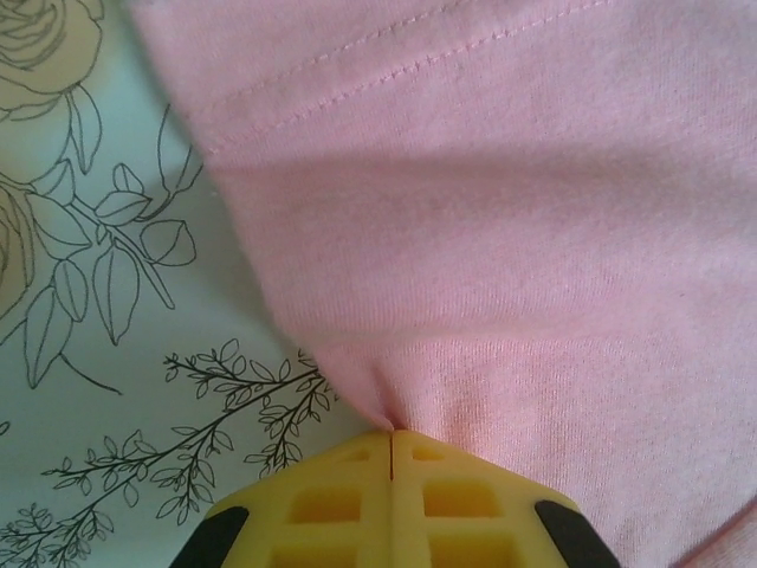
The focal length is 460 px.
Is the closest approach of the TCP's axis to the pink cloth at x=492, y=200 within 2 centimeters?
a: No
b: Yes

a

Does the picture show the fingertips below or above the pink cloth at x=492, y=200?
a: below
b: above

a

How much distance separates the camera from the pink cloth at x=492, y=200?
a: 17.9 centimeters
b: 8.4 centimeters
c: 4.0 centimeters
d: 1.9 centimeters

b

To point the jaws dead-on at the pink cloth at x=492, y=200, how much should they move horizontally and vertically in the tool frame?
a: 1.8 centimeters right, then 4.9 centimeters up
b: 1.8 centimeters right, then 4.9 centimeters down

a

